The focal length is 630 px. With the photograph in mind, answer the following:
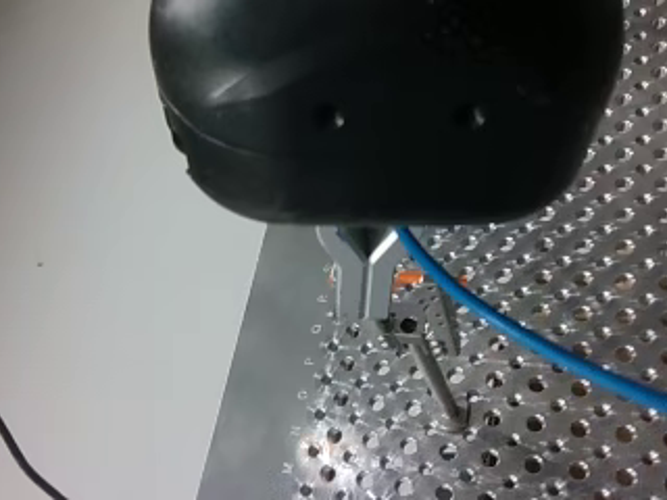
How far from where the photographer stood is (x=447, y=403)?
0.30 m

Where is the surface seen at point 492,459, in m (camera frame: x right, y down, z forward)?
(0.079, 0.104, 0.315)

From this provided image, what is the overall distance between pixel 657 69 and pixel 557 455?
24.1 cm

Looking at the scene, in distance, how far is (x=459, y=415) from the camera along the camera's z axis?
0.32 metres

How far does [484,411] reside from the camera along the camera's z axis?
322 millimetres

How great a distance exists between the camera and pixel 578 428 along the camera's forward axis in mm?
309

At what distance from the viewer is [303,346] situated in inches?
14.45

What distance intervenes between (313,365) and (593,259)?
0.16 m

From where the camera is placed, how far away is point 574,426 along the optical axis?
12.19 inches

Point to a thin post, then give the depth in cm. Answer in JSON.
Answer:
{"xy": [434, 367], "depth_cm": 25.5}

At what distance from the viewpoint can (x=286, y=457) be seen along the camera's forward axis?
0.34m

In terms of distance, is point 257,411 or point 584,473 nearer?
point 584,473

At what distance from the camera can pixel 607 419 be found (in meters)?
0.30

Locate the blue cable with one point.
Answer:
[545,353]

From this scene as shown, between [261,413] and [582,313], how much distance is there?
18.1 centimetres

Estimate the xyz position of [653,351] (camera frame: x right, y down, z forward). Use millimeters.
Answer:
(155, 49, 313)

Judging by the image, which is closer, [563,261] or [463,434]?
[463,434]

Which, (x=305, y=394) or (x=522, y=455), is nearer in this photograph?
(x=522, y=455)

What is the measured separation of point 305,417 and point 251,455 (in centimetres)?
3.6
